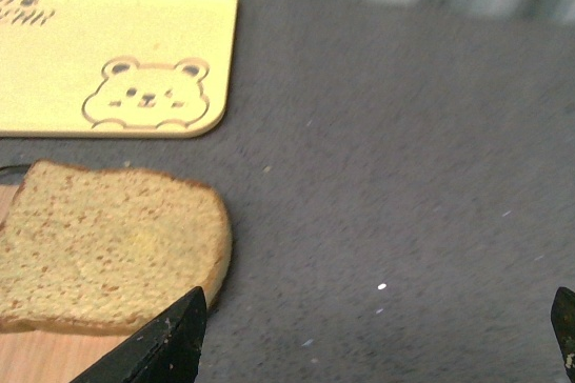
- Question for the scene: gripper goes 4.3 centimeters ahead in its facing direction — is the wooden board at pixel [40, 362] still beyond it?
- yes
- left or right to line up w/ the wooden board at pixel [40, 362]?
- The answer is left.
